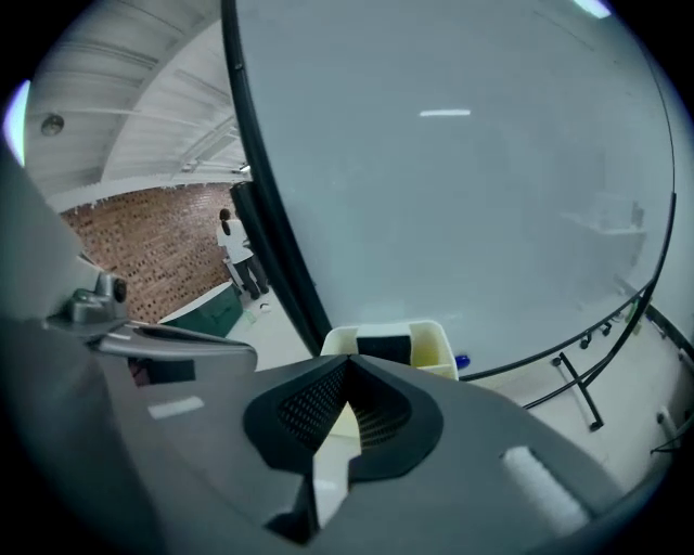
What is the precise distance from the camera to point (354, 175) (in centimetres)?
10.1

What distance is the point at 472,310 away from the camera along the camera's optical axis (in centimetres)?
13.4

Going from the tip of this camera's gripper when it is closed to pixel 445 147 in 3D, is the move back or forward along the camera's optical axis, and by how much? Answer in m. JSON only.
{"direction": "back", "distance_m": 0.025}

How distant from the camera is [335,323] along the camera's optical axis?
167 millimetres

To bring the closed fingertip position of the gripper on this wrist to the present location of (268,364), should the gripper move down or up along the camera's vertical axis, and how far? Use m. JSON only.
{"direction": "down", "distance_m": 0.782}

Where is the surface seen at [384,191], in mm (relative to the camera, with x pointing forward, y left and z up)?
(103, -25, 57)

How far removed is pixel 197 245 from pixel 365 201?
316.4cm

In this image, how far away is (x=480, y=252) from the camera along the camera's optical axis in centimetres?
10.8

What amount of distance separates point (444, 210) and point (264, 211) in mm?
137

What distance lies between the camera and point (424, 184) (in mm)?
96

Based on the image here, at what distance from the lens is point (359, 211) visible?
0.371 ft

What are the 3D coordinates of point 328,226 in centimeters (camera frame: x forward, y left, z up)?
(12.2, 1.5, 3.7)

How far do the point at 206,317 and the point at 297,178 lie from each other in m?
2.312

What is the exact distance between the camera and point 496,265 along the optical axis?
110mm

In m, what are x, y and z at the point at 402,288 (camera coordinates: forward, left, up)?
(0.137, -0.047, -0.012)

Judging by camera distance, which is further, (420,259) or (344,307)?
(344,307)

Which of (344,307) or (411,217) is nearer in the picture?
(411,217)

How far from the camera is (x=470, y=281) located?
0.121 m

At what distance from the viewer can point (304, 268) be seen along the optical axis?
0.142m

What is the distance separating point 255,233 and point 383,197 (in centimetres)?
10.3

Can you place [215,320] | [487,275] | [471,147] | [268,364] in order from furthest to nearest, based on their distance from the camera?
[215,320] > [268,364] > [487,275] > [471,147]

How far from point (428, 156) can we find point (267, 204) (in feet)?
0.400

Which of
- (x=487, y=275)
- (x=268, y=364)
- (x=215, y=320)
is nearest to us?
(x=487, y=275)

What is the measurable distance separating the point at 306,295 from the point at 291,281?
20 millimetres

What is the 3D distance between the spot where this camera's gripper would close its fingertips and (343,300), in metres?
0.054

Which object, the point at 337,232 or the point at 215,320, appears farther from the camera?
the point at 215,320

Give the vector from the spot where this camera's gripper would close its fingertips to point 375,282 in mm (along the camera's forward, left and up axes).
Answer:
(31, -30, 47)
